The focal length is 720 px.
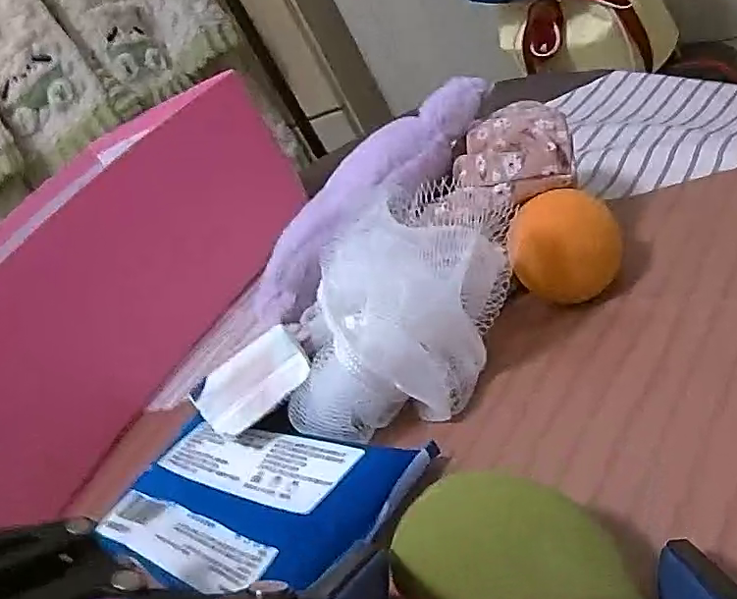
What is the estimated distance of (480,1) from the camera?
74.2 centimetres

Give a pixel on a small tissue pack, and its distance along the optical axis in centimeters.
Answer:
[249,377], 25.0 centimeters

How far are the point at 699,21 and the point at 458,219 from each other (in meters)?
0.779

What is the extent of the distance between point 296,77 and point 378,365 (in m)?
1.217

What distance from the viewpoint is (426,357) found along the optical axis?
22.6cm

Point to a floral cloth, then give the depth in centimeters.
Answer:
(520, 148), 25.4 centimeters

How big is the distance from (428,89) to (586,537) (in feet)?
3.429

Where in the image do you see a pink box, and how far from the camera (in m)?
[58,289], 0.344 m

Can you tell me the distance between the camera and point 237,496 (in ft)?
0.773

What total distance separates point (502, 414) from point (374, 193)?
0.315 ft

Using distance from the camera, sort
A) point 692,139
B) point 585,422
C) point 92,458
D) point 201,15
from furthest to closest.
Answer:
point 201,15, point 92,458, point 692,139, point 585,422

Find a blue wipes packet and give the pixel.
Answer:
[255,502]

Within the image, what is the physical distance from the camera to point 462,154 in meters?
0.292

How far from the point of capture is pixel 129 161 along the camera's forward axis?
1.241 ft

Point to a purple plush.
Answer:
(364,190)

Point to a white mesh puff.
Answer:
[403,310]

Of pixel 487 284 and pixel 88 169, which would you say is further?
pixel 88 169

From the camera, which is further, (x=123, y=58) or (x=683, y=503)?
(x=123, y=58)

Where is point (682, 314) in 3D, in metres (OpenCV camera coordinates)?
(0.101, 0.004, 0.221)

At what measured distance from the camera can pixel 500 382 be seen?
0.239 meters

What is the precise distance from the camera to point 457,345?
226 millimetres

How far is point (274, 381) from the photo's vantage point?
24.9cm

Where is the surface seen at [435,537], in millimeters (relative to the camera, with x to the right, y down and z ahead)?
(12, 45, 135)
